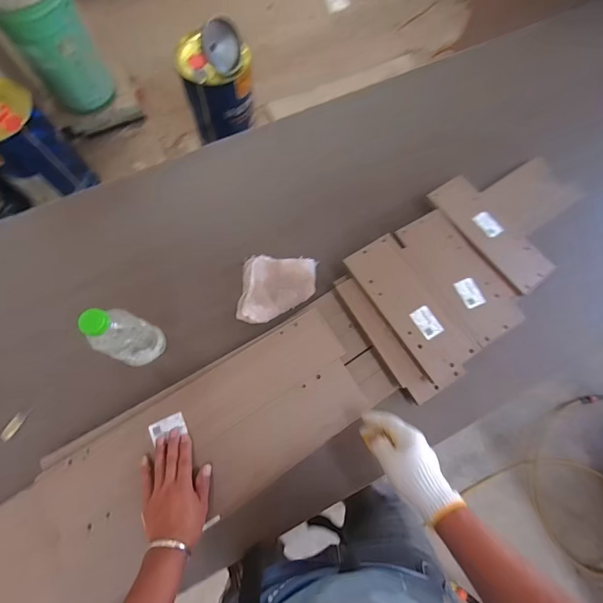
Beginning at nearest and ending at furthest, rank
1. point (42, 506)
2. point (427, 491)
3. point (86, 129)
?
1. point (427, 491)
2. point (42, 506)
3. point (86, 129)

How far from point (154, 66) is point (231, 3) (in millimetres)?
515

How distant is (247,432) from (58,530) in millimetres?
331

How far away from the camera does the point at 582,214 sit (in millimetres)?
1488

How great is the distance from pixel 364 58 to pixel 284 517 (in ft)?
6.261

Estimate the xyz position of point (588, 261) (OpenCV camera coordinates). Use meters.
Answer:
(1.211, -0.170, 1.501)

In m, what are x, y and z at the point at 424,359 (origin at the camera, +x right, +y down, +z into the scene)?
(0.236, 0.112, 0.682)

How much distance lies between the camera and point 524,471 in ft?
4.187

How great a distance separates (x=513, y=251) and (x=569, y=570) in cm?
114.2

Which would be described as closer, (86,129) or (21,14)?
(21,14)

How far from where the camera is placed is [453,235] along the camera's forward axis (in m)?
0.760

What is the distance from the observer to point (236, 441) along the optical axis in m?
0.639

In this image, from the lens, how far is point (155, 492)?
56.1cm

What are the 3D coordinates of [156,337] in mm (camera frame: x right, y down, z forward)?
(-281, 70, 687)

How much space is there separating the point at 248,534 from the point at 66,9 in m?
1.716

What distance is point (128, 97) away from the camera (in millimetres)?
1618

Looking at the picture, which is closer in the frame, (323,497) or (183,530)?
(183,530)

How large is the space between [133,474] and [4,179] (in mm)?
1214

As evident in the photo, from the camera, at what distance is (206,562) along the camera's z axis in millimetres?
591

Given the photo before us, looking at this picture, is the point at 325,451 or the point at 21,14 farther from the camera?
the point at 21,14

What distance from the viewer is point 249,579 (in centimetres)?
49.3

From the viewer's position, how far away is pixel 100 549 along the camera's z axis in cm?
55.9

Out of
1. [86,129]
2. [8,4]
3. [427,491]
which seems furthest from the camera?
[86,129]
